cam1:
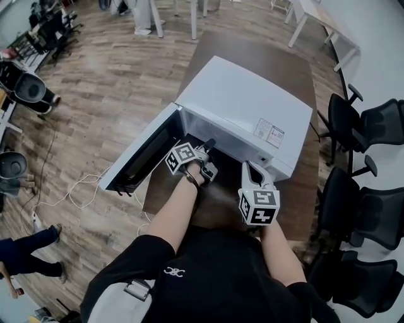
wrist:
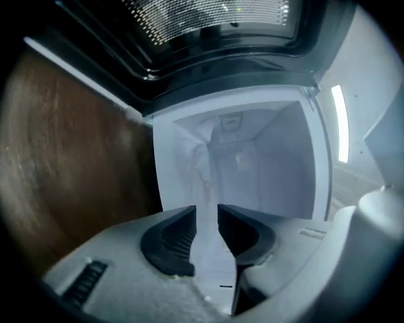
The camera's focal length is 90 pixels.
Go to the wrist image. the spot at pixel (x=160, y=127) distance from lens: 12.7 cm
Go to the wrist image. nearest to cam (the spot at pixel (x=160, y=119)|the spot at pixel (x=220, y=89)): the spot at pixel (x=220, y=89)
